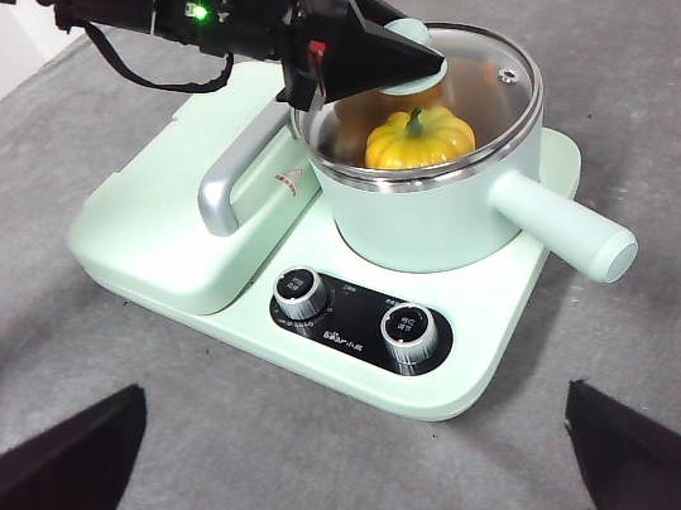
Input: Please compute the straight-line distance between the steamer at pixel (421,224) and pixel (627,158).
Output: 237 mm
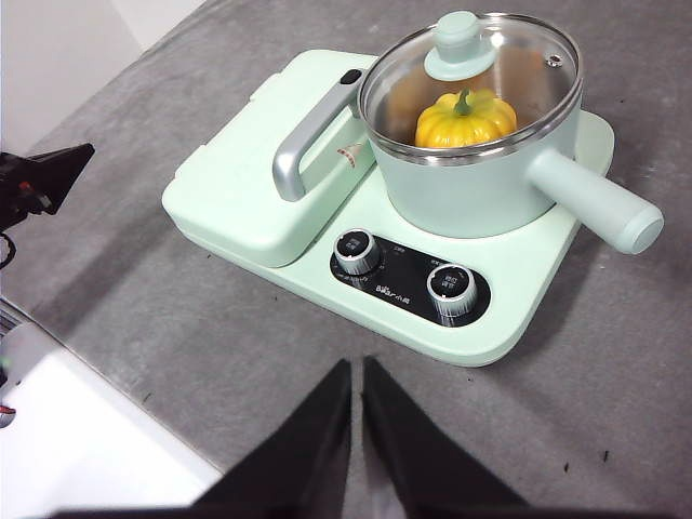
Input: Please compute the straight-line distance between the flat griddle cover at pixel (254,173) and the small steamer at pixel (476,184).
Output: 213 mm
